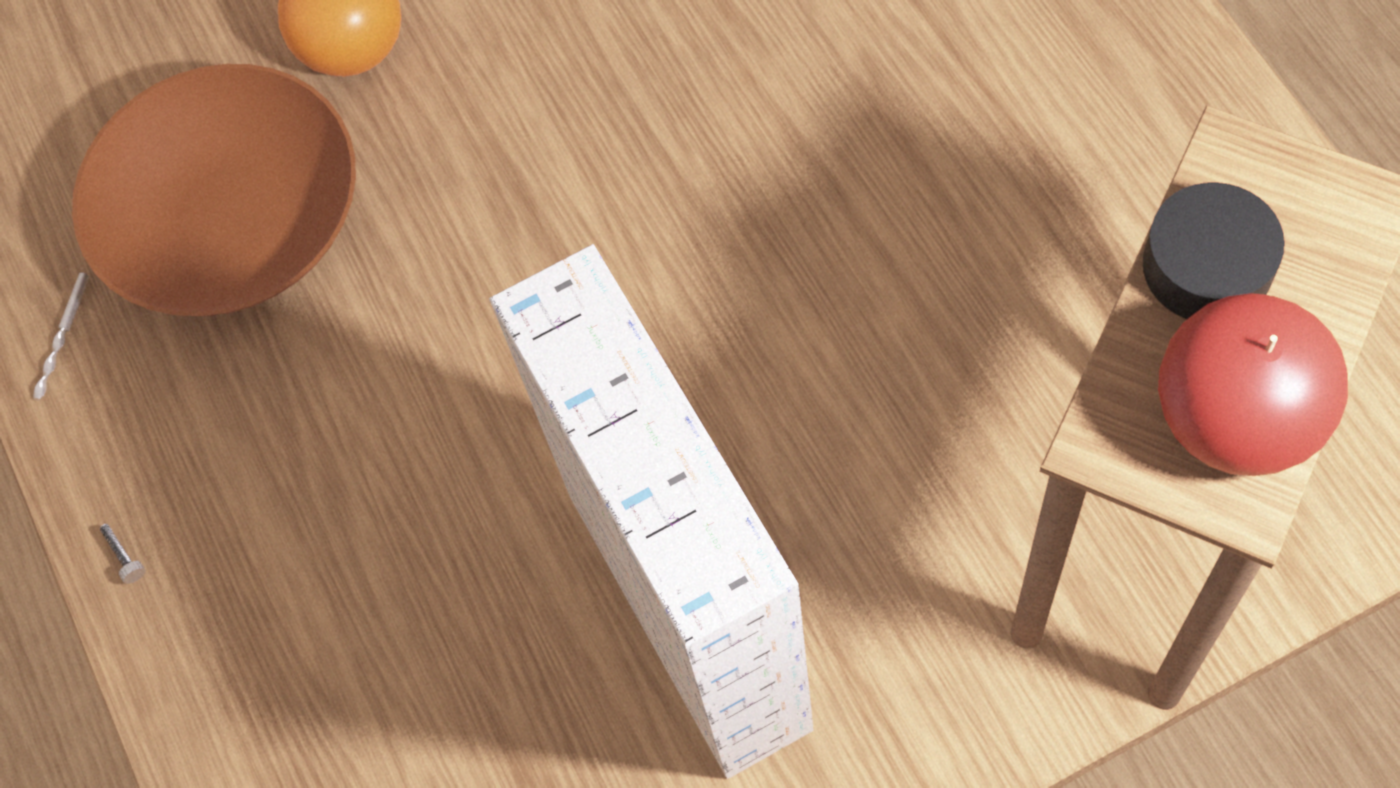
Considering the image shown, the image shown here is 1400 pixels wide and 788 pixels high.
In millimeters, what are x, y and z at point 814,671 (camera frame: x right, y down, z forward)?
(64, 156, 1066)

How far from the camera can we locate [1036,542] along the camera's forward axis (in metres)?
0.913

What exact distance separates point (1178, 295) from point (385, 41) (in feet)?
1.994

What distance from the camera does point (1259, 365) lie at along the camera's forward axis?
2.398 feet

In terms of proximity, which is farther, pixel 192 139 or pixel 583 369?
pixel 192 139

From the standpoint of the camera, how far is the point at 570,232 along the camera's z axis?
1191mm

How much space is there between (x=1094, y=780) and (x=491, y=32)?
1.033m

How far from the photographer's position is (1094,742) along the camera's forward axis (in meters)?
1.038

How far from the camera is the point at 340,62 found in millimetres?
1209

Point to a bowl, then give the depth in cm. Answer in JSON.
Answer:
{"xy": [214, 190], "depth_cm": 122.0}

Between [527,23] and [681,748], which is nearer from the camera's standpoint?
[681,748]

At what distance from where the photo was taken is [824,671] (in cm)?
106.6

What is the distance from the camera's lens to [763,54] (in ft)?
4.043

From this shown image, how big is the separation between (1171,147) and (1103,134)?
42 millimetres

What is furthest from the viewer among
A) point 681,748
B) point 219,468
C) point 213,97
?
point 213,97

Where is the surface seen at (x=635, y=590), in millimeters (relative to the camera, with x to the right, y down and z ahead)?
(-33, 99, 956)

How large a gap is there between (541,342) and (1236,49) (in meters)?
0.571

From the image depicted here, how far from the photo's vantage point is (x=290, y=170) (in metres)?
1.220
